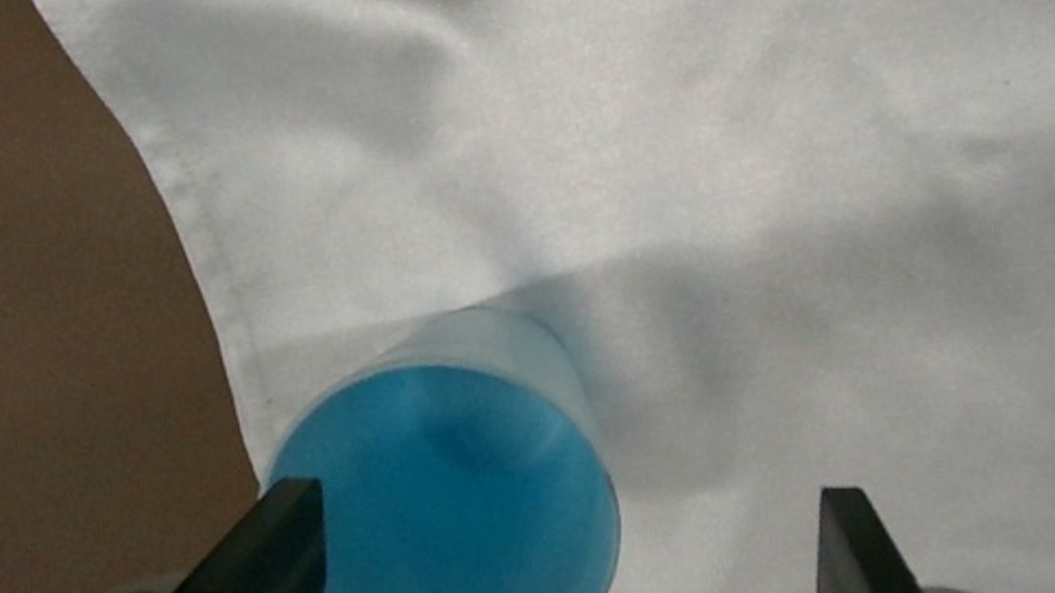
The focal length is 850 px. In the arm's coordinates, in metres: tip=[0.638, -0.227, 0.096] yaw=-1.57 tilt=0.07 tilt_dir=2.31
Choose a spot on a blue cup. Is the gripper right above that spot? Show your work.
Blue cup: at (471, 511)
Going straight down, the gripper lands at: (607, 369)
Gap right in the image ≈ -0.039 m
Gap up in the image ≈ -0.035 m
Image right, in the arm's axes = (cos(yaw), sin(yaw)) = (cos(-1.57), sin(-1.57)) = (0.001, -1.000)
Image up, in the arm's axes = (-sin(yaw), cos(yaw)) = (1.000, 0.001)
Move = gap right · image right + gap up · image up = -0.039 · (0.001, -1.000) + (-0.035) · (1.000, 0.001) = (-0.035, 0.039) m
Goal = tip + move = (0.638, -0.227) + (-0.035, 0.039) = (0.603, -0.188) m
Distance to move = √((-0.035)² + 0.039²) = 0.052 m
Lined up (within 0.02 m)? 0.052 ≥ 0.02, so no
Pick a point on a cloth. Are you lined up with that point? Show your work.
Cloth: at (829, 42)
Going straight down, the gripper lands at: (607, 369)
Gap right in the image ≈ 0.065 m
Gap up in the image ≈ 0.096 m
Image right, in the arm's axes = (cos(yaw), sin(yaw)) = (cos(-1.57), sin(-1.57)) = (0.001, -1.000)
Image up, in the arm's axes = (-sin(yaw), cos(yaw)) = (1.000, 0.001)
Move = gap right · image right + gap up · image up = 0.065 · (0.001, -1.000) + 0.096 · (1.000, 0.001) = (0.096, -0.065) m
Goal = tip + move = (0.638, -0.227) + (0.096, -0.065) = (0.734, -0.292) m
Distance to move = √(0.096² + (-0.065)²) = 0.116 m
Lined up (within 0.02 m)? 0.116 ≥ 0.02, so no
